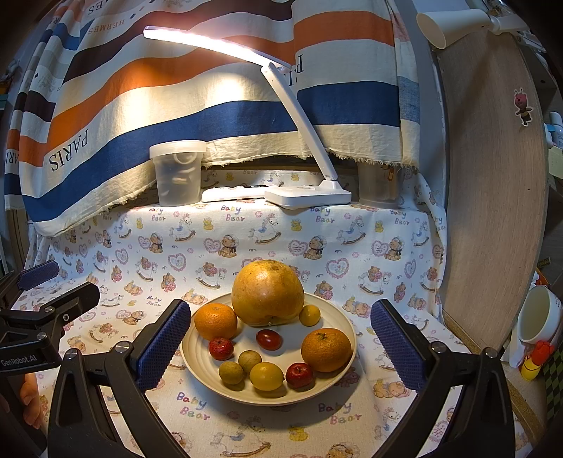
1. So how far away from us is point 342,380 in this picture?
~174 mm
2. how far is it point 326,366 to point 108,282
~417 mm
3. Which one is less deep in the scene, point 175,108 or point 326,366?
point 326,366
4. Straight-line distance, point 342,380 to point 175,108?
~498 mm
5. Please report how much more distance separates the camera from point 353,375 than from point 424,398.
~139 mm
6. Give me the range from the camera to point 406,316.
~305 mm
7. Could you estimate how far point 108,282 is from the camera?
~324 mm
